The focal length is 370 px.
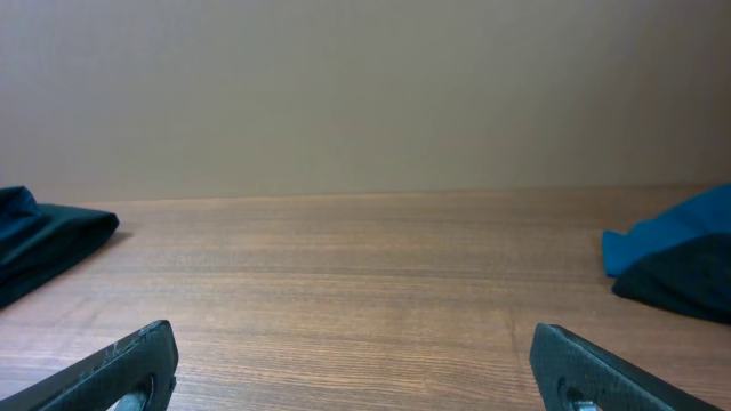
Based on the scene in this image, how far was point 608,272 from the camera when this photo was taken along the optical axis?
384 millimetres

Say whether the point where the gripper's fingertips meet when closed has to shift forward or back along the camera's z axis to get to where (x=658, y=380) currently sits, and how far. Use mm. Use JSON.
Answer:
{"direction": "back", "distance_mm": 30}

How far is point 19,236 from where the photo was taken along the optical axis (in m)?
0.475

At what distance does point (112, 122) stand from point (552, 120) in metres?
0.724

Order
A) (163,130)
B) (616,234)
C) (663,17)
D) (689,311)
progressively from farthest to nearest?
(163,130) → (663,17) → (616,234) → (689,311)

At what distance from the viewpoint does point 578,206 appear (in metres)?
0.524

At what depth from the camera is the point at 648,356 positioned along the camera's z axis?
29.4 cm

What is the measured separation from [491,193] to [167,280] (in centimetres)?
48.1

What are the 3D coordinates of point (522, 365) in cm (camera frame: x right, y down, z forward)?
(13.0, 13.1, 29.8)

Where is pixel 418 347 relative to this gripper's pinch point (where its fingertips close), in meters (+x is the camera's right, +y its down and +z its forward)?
(0.050, 0.092, 0.231)

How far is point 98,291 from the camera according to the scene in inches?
17.72

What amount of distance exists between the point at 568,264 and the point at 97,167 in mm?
793

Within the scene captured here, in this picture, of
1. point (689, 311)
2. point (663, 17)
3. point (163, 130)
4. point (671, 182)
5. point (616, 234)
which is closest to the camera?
point (689, 311)

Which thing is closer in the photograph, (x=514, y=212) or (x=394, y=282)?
(x=394, y=282)

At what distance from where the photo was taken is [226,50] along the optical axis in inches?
21.98

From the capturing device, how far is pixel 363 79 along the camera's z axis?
55.1cm

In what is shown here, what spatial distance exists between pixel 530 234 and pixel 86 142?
76.1 centimetres

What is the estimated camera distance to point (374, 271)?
1.423 feet

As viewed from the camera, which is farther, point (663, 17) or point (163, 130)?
point (163, 130)

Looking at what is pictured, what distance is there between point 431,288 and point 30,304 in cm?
47.4

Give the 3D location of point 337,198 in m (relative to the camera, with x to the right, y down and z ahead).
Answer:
(-0.042, -0.010, 0.629)

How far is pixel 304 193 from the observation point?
657 mm

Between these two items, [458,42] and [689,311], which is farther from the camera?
[458,42]

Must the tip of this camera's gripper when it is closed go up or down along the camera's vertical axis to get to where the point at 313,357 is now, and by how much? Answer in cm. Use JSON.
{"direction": "down", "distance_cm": 10.1}

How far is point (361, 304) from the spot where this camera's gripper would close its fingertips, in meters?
0.297

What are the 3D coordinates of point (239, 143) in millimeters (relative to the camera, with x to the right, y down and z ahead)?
(-208, -103, 628)

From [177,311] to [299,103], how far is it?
0.345 m
